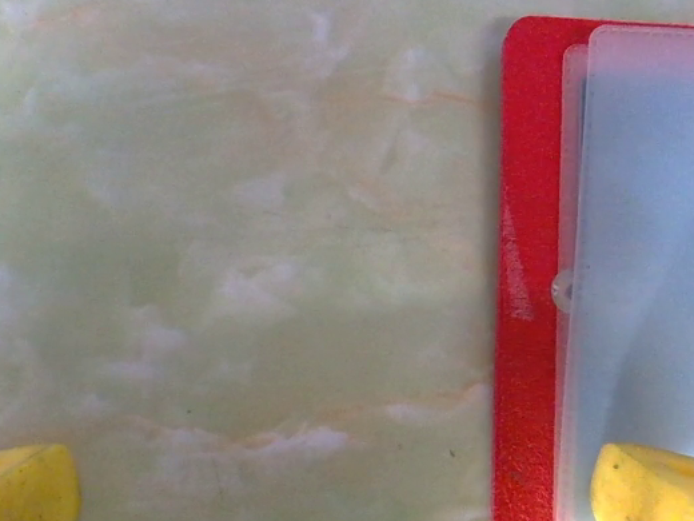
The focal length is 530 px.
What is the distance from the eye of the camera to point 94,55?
103 millimetres

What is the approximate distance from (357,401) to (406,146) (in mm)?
51

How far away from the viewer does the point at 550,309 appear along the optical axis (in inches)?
4.01

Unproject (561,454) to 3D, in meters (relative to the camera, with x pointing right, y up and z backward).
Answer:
(0.040, -0.036, -0.099)

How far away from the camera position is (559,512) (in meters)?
0.098

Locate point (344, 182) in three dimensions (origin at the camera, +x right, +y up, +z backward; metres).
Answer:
(-0.001, 0.015, -0.104)

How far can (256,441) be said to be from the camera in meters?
0.096

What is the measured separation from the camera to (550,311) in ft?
0.334

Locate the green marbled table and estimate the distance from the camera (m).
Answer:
(164,221), 0.100 m

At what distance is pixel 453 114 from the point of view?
10.8 centimetres

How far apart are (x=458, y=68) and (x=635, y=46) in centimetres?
3.6

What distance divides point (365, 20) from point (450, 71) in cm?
2.1

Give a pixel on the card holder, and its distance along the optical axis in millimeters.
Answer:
(525,354), 100 millimeters

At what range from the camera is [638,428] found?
10.0 centimetres

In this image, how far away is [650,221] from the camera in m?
0.104

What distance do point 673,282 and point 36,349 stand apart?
0.122m
